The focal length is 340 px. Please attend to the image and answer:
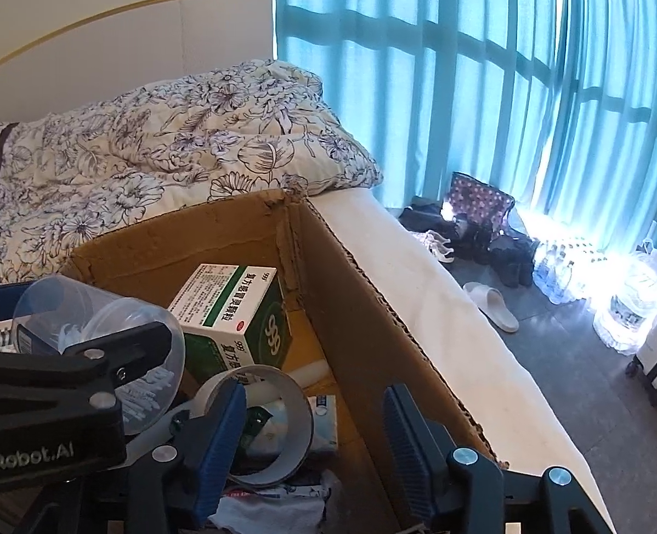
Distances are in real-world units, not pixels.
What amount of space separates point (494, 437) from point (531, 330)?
46.86 inches

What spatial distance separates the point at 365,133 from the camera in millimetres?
1428

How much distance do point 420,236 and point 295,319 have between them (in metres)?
1.333

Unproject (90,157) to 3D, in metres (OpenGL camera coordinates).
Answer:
(-0.570, 0.285, -0.645)

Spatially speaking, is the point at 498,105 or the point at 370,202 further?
the point at 498,105

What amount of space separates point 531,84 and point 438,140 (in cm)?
70.4

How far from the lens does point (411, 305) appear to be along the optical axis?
0.389 metres

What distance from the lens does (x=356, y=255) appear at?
1.547 feet

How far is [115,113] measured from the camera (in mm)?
662

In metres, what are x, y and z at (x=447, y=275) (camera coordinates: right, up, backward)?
(0.161, -0.009, -0.442)

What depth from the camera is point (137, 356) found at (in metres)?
0.104

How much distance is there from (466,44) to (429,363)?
172.6cm

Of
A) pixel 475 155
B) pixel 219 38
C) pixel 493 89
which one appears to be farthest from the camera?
pixel 475 155

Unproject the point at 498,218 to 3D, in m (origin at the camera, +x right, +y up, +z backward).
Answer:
(0.913, 0.277, -1.652)

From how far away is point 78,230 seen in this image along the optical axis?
447mm

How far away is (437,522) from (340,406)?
8.95 inches

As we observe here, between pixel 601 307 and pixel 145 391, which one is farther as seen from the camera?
pixel 601 307

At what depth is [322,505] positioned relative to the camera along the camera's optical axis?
160 millimetres

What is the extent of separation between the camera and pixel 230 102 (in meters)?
0.645

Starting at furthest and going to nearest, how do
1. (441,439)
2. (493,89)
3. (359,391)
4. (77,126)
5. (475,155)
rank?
(475,155)
(493,89)
(77,126)
(359,391)
(441,439)

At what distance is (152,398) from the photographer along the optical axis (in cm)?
13.1

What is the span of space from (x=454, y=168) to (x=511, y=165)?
15.41 inches

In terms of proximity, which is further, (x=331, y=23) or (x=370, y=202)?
(x=331, y=23)
